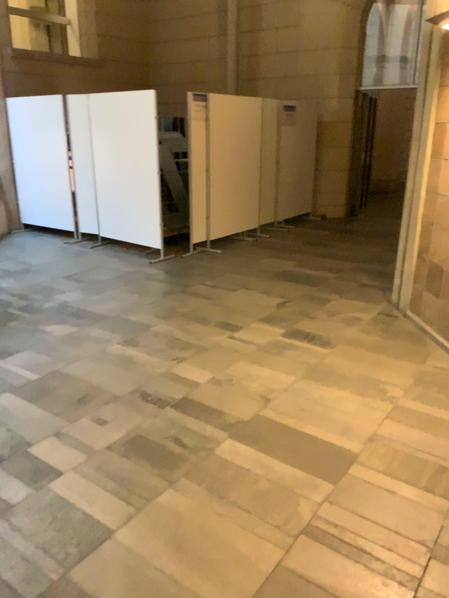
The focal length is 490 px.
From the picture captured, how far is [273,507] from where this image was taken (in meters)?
2.11

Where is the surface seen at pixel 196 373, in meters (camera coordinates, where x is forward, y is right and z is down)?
(3.23, -0.18, 0.53)

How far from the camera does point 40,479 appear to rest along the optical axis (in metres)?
2.26

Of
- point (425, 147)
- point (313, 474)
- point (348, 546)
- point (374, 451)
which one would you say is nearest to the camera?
point (348, 546)

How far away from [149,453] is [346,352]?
67.6 inches

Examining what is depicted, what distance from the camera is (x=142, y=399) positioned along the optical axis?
2922mm

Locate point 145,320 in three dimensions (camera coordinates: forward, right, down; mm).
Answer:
(4113, -655, 230)

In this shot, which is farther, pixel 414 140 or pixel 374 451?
pixel 414 140

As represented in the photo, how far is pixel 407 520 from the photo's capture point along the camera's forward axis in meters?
2.04

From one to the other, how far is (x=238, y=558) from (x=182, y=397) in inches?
47.2

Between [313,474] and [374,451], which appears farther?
[374,451]

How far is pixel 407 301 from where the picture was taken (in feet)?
13.9

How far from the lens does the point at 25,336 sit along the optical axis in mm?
3801

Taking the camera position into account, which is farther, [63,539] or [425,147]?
[425,147]

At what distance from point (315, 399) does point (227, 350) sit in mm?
852

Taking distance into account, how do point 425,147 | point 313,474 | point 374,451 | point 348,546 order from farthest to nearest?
1. point 425,147
2. point 374,451
3. point 313,474
4. point 348,546

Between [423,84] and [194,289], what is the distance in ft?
8.69

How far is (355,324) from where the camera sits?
406 centimetres

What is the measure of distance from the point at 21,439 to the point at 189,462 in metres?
0.89

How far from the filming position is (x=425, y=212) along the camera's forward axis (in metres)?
3.95

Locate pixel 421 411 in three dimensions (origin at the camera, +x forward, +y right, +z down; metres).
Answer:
(2.82, 1.13, 0.68)

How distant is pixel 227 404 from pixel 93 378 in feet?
2.95

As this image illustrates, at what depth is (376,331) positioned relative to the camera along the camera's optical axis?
3.92 m
